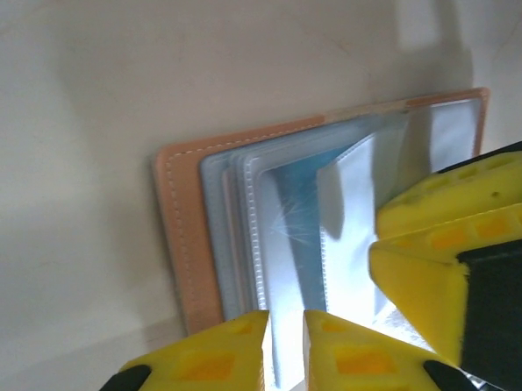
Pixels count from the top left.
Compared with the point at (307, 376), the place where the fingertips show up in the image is higher.
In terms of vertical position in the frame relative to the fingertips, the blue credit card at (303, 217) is further up.
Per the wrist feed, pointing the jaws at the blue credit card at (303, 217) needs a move up.
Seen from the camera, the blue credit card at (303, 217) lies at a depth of 5 inches.
